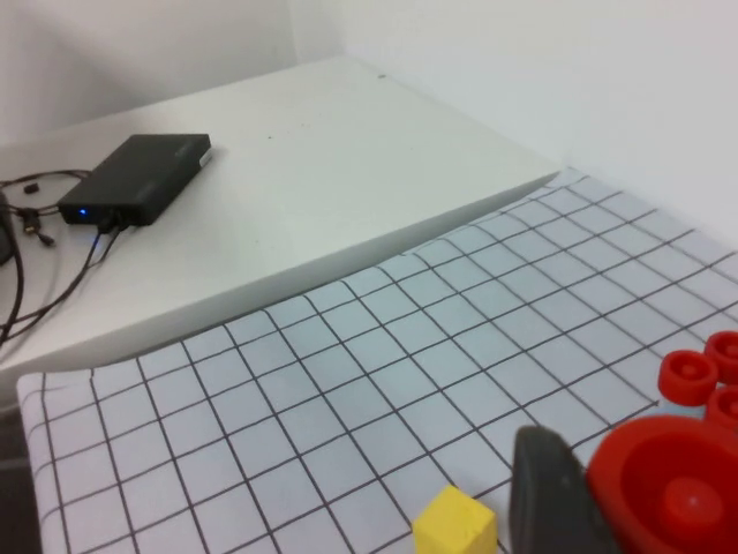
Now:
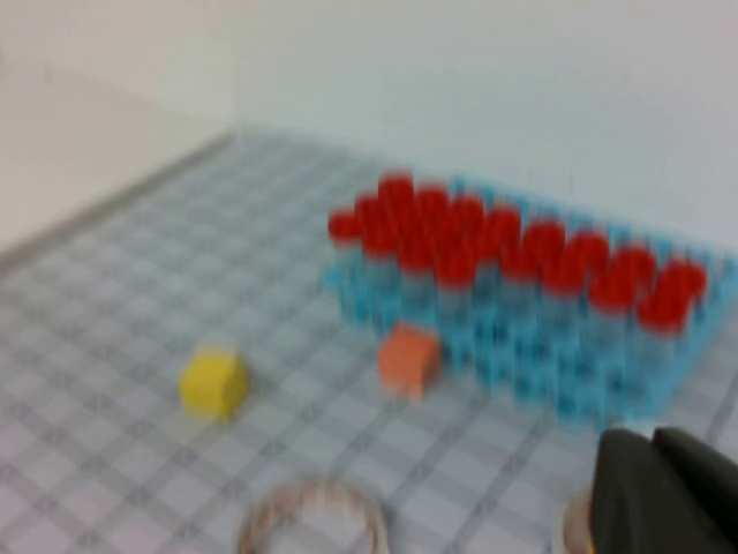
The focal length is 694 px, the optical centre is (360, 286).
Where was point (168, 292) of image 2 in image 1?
[436, 367]
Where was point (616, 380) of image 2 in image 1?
out of view
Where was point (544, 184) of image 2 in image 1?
out of view
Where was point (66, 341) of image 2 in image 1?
[318, 394]
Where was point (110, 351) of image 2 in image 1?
[357, 424]
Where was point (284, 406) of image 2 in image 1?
out of view
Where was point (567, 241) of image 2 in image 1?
out of view
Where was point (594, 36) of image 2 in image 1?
out of view
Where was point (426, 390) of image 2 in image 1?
out of view
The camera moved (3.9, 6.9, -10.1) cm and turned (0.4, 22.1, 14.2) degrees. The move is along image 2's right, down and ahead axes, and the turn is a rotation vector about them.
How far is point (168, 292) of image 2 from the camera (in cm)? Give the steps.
In image 1: (436, 367)
Lens distortion: small
Without the rotation = (436, 367) rotated by (-0.4, -22.1, -14.2) degrees = (185, 387)
Shift in y = 387 - 292 = 95 px
Pixels from centre = 387 - 286 = 101 px
Depth = (focal length * move down - pixels from centre * move ahead) / shift = (694 * 6.9 - 101 * (-10.1)) / 95 = (4788.6 - (-1020.1)) / 95 = 5808.7 / 95 = 61.1 cm
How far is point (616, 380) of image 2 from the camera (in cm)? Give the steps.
In image 1: out of view, so can't triangulate
Depth by eye: about 43.5 cm
